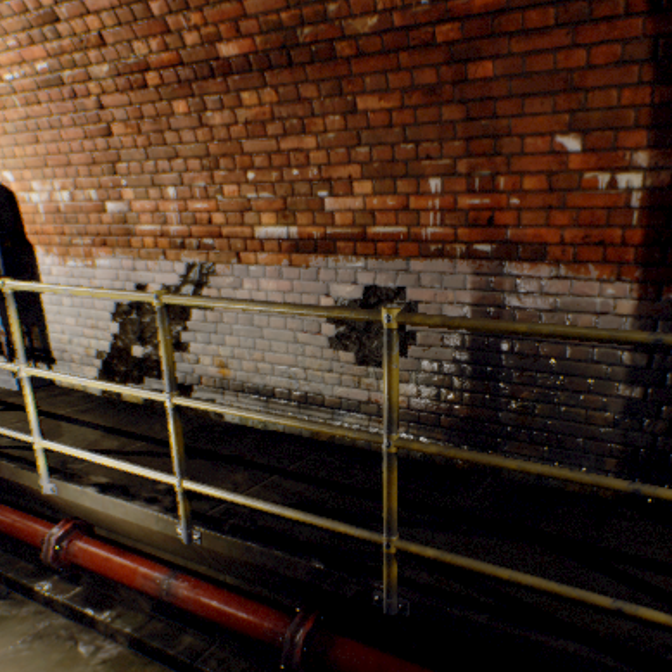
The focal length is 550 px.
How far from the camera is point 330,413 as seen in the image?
13.6ft

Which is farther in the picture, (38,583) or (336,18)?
(38,583)

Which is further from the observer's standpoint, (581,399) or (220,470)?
(220,470)

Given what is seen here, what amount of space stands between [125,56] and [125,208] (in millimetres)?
1125

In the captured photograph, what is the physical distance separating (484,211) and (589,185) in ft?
1.94

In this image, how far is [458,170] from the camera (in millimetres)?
3251

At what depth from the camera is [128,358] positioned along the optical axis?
5.27 m

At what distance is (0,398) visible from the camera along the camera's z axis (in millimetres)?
5628

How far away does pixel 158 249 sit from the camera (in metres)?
4.83

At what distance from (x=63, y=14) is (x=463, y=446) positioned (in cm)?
400

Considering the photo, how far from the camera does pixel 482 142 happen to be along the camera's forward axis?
3.13m

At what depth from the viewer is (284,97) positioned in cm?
376

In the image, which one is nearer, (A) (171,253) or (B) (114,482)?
(B) (114,482)

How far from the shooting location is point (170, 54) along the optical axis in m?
4.07

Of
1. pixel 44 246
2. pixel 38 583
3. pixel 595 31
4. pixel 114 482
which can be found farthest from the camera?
pixel 44 246

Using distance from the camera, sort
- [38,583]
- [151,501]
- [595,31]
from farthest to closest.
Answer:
[38,583]
[151,501]
[595,31]

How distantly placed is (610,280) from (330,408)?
7.01 feet

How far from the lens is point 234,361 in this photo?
4598 millimetres

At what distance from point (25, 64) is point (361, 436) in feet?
14.2

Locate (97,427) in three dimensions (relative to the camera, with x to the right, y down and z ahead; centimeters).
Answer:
(-188, 77, 469)

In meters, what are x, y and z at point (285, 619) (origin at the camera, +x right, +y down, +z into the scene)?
(-0.26, 1.52, 2.85)

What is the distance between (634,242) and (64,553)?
4.00 metres

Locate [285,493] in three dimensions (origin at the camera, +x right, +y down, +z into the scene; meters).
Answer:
(-0.29, 0.97, 3.35)
